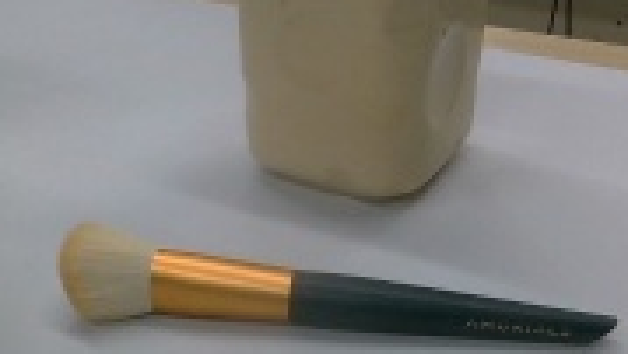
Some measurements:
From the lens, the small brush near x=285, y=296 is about 9.5 inches away.
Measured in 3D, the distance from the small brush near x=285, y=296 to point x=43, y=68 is 11.3 inches.
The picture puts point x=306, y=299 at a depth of 9.4 inches.
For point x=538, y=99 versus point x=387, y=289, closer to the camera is point x=387, y=289.
